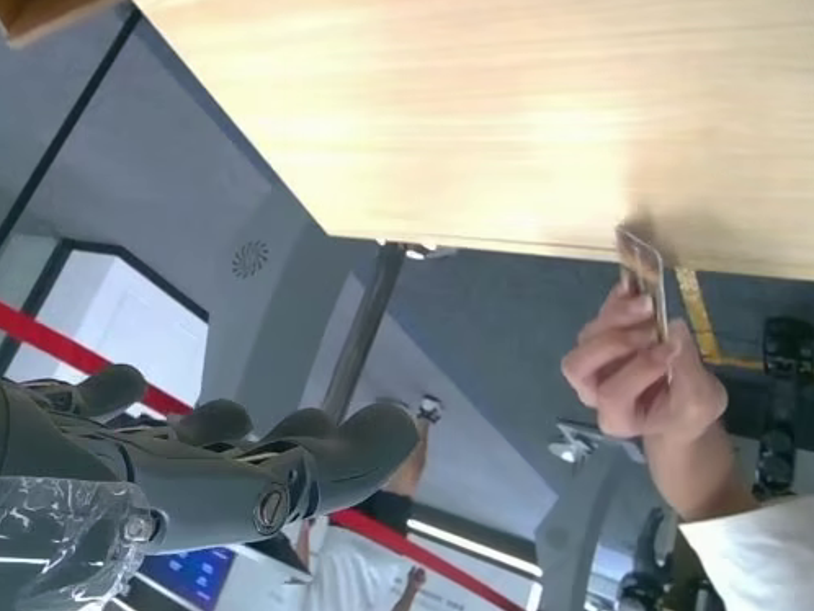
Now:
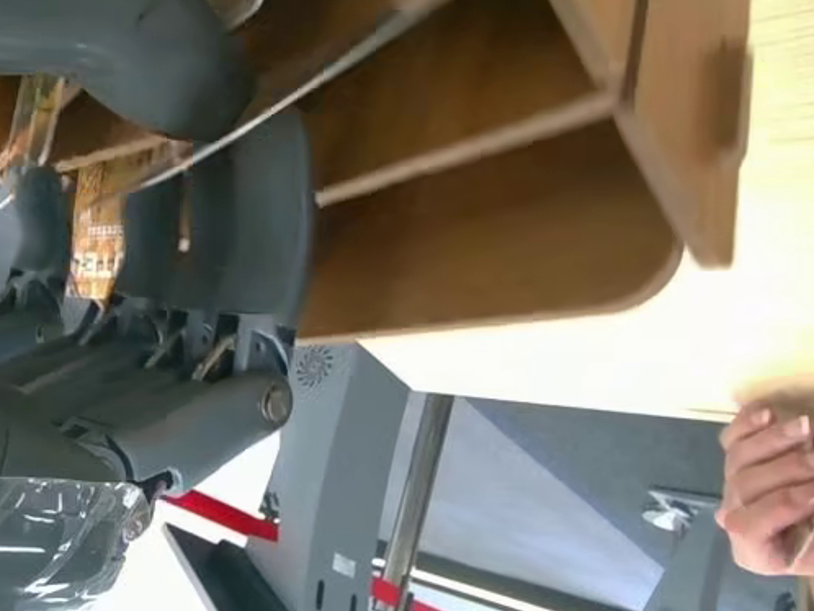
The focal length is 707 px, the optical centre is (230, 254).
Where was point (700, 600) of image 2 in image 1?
[587, 525]
